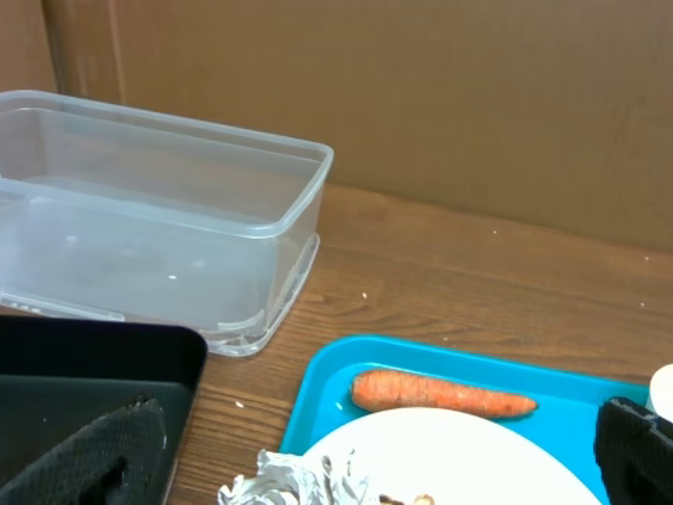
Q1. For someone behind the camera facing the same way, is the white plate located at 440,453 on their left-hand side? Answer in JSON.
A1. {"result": "no"}

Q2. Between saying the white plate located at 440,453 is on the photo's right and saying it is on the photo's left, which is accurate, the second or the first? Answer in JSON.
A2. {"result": "the first"}

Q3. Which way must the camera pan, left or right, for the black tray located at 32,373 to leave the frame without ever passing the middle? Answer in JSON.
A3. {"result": "right"}

